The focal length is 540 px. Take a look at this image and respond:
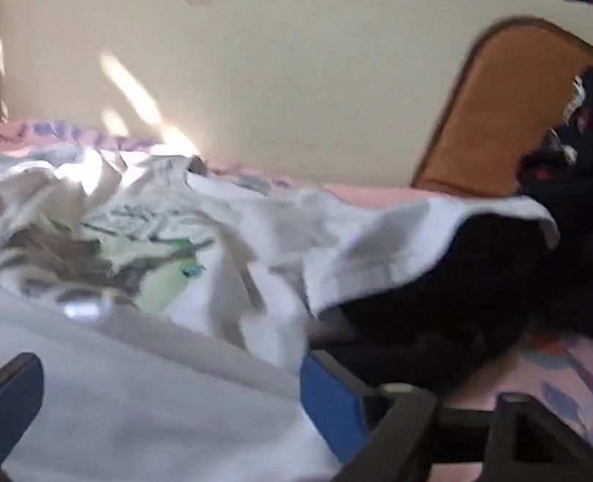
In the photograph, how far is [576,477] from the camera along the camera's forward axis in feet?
0.215

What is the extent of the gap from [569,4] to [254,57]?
0.359 meters

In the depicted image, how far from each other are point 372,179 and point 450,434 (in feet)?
1.713

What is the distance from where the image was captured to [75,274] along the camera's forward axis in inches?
13.63

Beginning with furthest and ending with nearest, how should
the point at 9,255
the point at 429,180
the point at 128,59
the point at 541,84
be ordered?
the point at 128,59, the point at 429,180, the point at 541,84, the point at 9,255

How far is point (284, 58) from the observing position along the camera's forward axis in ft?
1.923

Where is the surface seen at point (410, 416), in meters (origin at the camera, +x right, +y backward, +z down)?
(0.020, -0.088, 0.029)

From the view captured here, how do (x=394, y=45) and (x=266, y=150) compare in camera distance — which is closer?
(x=394, y=45)

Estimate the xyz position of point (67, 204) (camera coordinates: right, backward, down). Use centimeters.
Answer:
(-20.7, -46.1, -3.3)

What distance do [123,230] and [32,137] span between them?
42.9 centimetres

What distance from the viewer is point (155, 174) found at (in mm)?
576

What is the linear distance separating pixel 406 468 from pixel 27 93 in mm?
837

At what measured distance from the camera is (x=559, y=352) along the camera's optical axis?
0.292m

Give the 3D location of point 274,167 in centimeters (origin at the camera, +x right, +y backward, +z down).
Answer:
(-2.5, -63.9, -8.6)

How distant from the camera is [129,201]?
1.602 feet

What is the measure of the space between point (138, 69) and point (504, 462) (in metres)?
0.679

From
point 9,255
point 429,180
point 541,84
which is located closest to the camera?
point 9,255

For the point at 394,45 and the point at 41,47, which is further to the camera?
the point at 41,47

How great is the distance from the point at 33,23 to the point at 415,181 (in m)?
0.582

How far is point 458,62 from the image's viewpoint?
1.706 ft

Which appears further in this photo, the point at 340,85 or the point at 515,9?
the point at 340,85

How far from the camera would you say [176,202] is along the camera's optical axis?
48.9 cm

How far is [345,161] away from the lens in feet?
1.986
